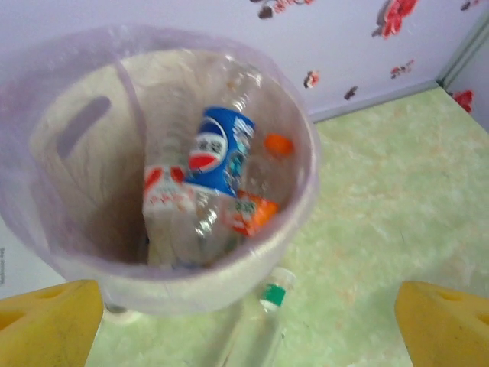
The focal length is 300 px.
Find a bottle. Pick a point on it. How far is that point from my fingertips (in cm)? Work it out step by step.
Where the fingertips would meet: at (247, 277), depth ≈ 9.5 cm
Bottle: at (255, 339), depth ≈ 45.8 cm
Forward = object depth - fingertip depth = 45.8 - 9.5 = 36.3 cm
Right of the fingertips ≈ 1.6 cm
Down from the fingertips ≈ 21.0 cm
Distance = √(forward² + right² + down²) = √(36.3² + 1.6² + 21.0²) = 42.0 cm
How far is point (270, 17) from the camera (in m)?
0.476
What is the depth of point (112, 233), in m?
0.397
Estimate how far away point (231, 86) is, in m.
0.362
